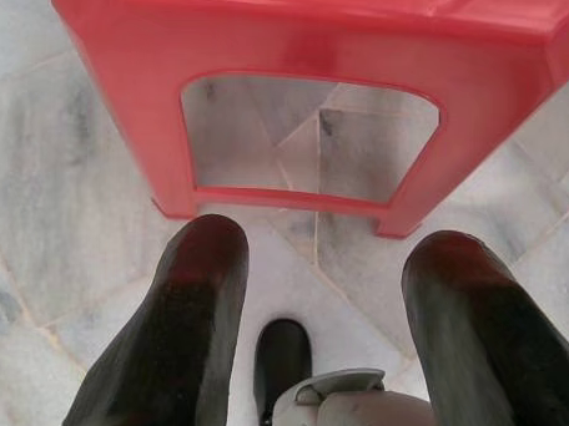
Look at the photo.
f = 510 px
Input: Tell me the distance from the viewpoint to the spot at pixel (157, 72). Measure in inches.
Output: 10.1
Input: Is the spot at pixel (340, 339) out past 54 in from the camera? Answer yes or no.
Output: No
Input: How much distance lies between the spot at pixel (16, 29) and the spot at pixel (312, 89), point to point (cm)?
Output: 40.1
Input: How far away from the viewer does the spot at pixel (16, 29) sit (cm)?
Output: 68.8
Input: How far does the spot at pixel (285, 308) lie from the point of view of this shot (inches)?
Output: 25.4
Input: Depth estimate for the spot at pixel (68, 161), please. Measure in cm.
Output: 66.0
